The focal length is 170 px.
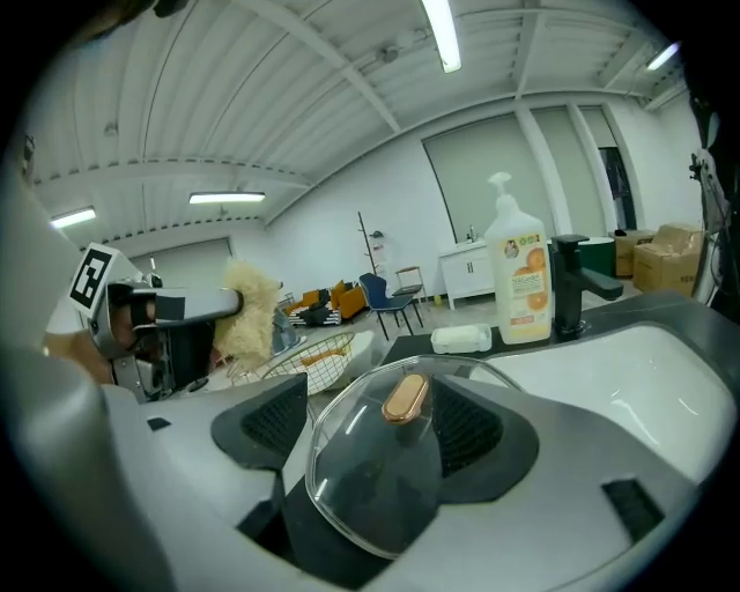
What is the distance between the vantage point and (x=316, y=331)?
3.095 m

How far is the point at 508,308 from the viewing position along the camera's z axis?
0.258 meters

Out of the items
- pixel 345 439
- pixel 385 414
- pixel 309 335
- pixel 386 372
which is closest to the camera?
pixel 385 414

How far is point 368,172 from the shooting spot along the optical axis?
2.671 metres

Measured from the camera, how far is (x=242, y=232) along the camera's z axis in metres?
3.527

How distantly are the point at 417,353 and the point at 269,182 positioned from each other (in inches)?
130.20

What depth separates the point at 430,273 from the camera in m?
2.705

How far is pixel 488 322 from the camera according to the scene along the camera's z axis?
1654 millimetres

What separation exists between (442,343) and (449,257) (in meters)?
2.009

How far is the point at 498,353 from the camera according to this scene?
0.274 m

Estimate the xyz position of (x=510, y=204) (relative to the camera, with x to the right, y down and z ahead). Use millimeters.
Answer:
(236, -148, 227)

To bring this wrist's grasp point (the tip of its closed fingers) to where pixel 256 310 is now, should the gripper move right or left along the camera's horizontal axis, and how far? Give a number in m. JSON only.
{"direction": "left", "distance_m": 0.107}

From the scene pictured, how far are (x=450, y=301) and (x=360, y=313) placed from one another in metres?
1.669

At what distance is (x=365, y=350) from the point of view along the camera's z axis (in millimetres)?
1423

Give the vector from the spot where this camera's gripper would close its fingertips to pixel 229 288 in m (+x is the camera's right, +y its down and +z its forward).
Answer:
(-0.132, -0.057, 0.040)

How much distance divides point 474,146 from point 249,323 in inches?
128.54

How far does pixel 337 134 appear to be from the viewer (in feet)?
6.689

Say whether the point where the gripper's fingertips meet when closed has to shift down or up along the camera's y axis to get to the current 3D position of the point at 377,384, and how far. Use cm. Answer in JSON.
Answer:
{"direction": "down", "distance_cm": 11.6}

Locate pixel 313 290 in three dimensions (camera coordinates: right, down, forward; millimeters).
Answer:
(-1282, -37, 3907)

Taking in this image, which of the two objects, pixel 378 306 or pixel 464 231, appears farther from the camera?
pixel 464 231

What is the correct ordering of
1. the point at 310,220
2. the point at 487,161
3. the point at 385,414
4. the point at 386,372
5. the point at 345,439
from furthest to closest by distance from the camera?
the point at 310,220
the point at 487,161
the point at 386,372
the point at 345,439
the point at 385,414

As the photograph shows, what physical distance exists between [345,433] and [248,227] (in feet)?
16.020

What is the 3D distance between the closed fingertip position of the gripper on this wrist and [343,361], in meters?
0.950

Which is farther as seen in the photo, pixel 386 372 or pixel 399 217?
pixel 399 217

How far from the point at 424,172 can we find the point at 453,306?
206.6 centimetres

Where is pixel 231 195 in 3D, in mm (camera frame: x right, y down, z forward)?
(-2008, -1406, 1960)

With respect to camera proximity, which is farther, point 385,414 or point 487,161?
point 487,161
